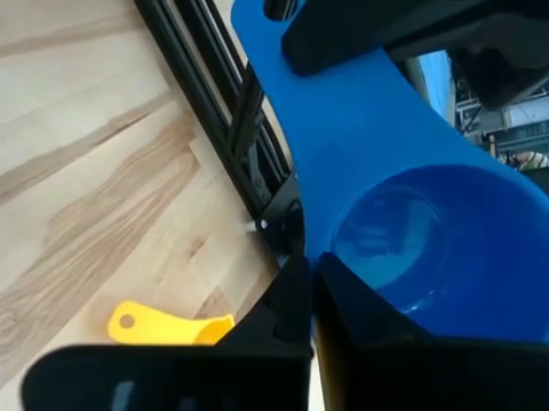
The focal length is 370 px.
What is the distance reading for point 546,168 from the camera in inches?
13.74

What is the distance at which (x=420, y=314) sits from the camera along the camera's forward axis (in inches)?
5.17

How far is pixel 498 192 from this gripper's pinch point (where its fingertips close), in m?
0.062

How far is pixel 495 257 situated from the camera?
0.124 metres

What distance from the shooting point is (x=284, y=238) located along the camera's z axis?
45.6 cm

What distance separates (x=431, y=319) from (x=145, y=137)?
28.9cm

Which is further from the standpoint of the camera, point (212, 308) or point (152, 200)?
point (212, 308)

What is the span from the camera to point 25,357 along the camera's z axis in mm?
235

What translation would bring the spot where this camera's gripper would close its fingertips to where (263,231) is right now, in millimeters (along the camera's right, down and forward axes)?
(-21, 10, 321)

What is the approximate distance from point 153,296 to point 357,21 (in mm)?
289

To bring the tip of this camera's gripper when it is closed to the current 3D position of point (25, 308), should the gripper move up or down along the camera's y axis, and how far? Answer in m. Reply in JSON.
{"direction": "down", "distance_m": 0.049}

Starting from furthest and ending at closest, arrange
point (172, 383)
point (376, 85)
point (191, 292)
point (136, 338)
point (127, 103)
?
point (191, 292)
point (127, 103)
point (136, 338)
point (376, 85)
point (172, 383)

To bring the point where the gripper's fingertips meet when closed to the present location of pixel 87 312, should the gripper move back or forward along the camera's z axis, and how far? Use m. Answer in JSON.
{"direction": "forward", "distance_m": 0.163}

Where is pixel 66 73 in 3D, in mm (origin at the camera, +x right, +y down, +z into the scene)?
(-161, -102, 283)

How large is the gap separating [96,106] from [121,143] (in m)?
0.035

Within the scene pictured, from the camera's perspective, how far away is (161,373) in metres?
0.034

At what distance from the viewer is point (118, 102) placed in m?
0.318

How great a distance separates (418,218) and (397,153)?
0.041m

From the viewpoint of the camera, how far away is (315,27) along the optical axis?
0.097 m

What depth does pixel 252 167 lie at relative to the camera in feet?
1.408

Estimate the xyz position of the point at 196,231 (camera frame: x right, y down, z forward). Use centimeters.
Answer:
(-7.9, 2.6, 37.4)

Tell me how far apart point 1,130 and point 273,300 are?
25.6 centimetres

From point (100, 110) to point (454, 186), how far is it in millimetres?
283

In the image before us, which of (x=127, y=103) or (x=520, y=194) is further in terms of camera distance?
(x=127, y=103)

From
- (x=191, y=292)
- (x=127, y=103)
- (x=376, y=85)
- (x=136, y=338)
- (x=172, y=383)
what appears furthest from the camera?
(x=191, y=292)

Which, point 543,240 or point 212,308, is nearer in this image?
point 543,240

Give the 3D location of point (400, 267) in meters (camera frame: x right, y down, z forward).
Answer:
(0.046, 0.023, 0.136)
